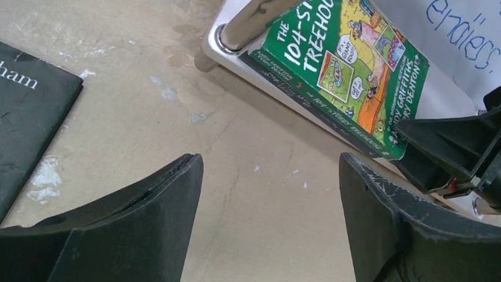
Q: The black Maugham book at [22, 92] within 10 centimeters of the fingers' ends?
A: no
